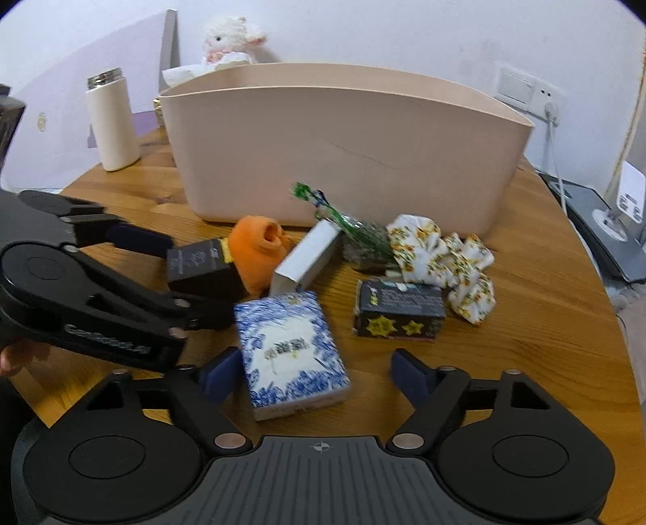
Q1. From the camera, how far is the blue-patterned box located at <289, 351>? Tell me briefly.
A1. The blue-patterned box located at <289, 351> sits about 5.5 inches away.

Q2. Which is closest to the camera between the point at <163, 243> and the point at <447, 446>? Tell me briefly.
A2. Pretty sure it's the point at <447, 446>.

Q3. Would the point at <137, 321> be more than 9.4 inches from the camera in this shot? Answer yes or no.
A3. No

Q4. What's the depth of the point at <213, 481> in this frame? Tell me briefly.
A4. It's 1.7 inches away.

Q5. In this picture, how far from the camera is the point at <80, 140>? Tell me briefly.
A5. 27.3 inches from the camera.

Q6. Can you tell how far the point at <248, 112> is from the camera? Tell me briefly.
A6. It's 6.4 inches away.

